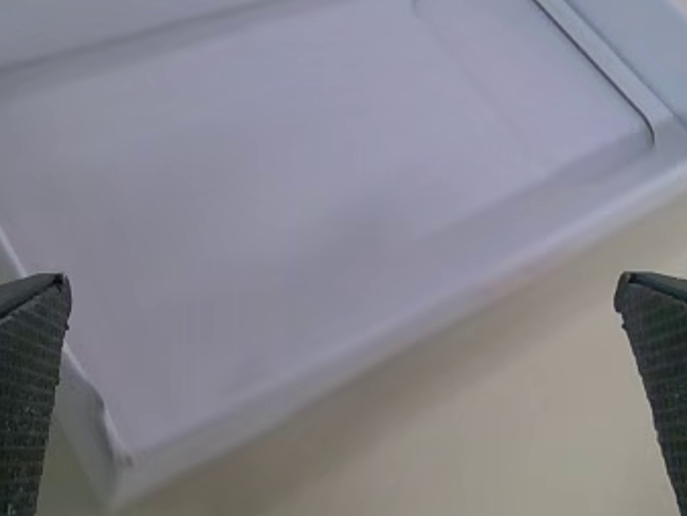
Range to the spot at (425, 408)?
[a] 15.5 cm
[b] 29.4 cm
a
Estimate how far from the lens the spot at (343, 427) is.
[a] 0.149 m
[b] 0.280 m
a
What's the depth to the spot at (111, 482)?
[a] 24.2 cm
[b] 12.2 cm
b
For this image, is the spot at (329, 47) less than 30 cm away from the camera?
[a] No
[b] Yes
b
